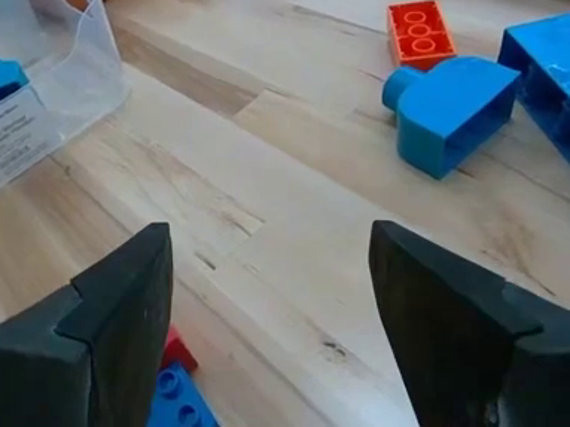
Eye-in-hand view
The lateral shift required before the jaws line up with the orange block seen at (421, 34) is 4.6 inches right.
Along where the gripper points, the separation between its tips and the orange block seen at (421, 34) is 8.9 inches.
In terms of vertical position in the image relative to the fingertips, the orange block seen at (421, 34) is further up.
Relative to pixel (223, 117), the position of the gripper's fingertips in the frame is lower.
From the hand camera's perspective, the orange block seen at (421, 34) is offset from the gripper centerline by 0.9 inches up.
